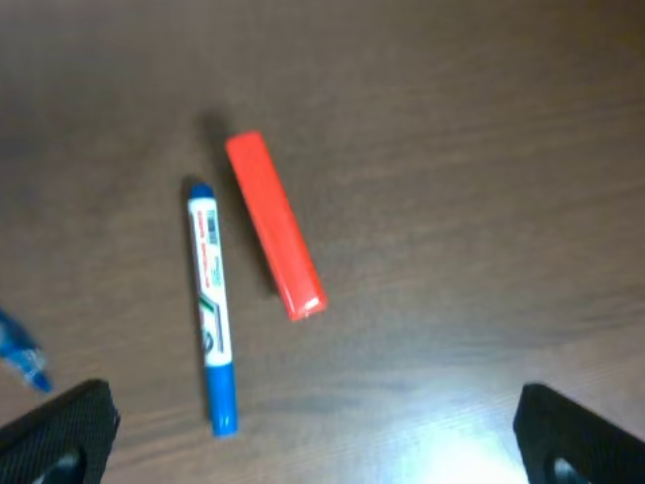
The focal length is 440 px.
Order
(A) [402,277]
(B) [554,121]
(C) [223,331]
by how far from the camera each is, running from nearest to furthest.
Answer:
(C) [223,331], (A) [402,277], (B) [554,121]

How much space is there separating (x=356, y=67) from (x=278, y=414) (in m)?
0.222

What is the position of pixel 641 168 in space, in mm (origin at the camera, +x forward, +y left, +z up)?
(313, -230, 53)

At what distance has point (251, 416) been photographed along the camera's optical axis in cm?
25.3

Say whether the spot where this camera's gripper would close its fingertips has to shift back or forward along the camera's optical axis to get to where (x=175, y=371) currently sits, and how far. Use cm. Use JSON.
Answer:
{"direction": "forward", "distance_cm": 15.3}

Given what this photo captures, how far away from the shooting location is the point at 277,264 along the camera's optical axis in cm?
23.0

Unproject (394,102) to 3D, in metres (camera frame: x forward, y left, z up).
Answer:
(0.286, -0.047, 0.091)

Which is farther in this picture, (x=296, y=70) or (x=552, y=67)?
(x=552, y=67)

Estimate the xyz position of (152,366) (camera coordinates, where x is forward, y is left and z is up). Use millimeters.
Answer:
(246, 97, -71)

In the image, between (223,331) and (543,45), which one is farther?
(543,45)

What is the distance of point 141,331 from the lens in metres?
0.247

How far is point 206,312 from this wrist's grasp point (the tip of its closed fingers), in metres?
0.159

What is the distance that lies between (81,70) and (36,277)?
0.124 m

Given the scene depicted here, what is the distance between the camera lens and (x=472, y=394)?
276 mm

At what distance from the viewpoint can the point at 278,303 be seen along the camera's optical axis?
26.2cm

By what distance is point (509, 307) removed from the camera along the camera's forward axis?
28.6 cm

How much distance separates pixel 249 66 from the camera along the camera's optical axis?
0.893ft

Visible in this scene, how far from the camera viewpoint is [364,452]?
0.858ft

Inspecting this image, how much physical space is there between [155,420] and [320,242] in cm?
13.9

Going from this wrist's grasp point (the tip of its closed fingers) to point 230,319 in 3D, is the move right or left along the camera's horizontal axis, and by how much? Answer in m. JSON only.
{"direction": "left", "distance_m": 0.053}

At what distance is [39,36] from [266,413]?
259 millimetres

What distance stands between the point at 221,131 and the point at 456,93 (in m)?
0.158

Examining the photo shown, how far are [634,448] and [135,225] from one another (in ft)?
0.809

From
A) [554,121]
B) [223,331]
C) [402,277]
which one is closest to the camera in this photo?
[223,331]

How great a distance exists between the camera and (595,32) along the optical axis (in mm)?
318

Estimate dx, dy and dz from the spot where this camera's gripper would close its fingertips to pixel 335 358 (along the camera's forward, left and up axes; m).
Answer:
(0.169, -0.009, -0.036)

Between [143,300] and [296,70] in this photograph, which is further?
[296,70]
